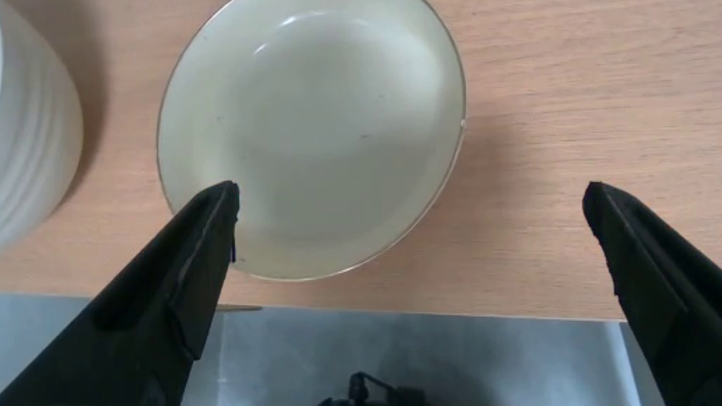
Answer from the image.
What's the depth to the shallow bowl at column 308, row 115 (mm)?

222 mm

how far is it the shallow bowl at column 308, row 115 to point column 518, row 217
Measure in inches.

4.3 in

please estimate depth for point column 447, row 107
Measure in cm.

19.9 cm

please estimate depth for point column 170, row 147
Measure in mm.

223 mm

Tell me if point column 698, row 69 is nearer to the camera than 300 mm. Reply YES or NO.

YES

